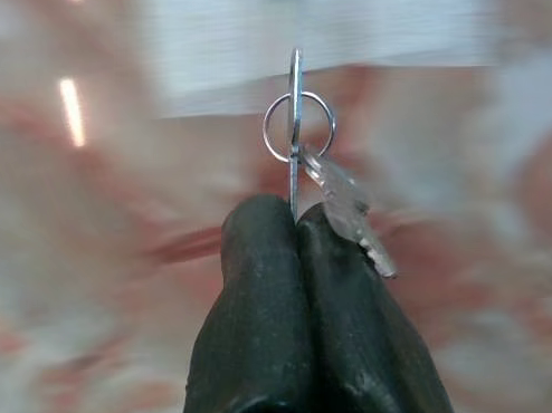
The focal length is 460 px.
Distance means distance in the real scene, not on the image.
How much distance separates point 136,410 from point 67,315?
58mm

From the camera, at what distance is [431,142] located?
5.31 inches

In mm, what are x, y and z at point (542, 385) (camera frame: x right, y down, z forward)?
(97, 65, 166)

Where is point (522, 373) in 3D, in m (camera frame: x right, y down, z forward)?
(0.089, 0.060, 0.166)

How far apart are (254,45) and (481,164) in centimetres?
7.5

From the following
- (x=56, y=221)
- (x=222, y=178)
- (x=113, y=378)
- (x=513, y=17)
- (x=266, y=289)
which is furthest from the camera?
(x=113, y=378)

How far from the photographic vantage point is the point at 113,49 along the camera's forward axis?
139mm

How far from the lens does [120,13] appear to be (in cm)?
13.3

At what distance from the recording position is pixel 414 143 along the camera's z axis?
5.35 inches

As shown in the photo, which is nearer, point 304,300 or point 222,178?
point 304,300

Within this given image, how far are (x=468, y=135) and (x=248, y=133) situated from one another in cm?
6.5

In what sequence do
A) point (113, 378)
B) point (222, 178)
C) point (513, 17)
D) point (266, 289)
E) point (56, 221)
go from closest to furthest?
point (266, 289), point (513, 17), point (222, 178), point (56, 221), point (113, 378)

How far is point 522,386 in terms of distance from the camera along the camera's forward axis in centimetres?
16.8

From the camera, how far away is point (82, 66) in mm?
143

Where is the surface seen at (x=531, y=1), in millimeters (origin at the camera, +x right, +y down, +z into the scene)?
(64, -52, 115)

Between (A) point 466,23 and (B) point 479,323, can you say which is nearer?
(A) point 466,23

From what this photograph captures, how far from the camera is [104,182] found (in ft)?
0.53

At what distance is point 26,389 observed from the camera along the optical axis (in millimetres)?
220

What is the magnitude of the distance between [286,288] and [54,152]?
0.417 feet

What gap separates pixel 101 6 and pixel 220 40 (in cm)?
3.8

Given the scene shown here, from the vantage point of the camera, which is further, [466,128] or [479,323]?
[479,323]

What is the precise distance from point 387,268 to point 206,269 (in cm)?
10.2

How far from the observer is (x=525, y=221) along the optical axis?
0.14 metres
